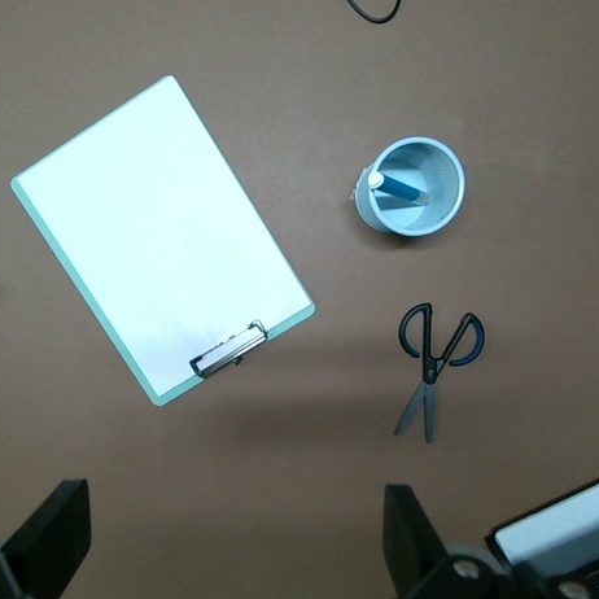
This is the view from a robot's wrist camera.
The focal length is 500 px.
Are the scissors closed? No, they're open.
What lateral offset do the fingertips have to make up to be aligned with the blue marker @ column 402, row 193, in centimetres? right 14.2
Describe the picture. A clipboard holding blank white paper, a light blue cup with a marker in it, and open dark-handled scissors lie on a brown surface, with black gripper jaws at the bottom edge.
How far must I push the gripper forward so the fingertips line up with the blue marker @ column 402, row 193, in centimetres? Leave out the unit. 35.3
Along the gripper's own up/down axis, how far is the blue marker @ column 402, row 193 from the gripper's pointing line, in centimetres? up 13.9
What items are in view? Clipboard with paper, cup, marker, scissors, part of a cable, a partly visible white object, gripper jaws
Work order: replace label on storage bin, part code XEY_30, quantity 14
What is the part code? XEY_30
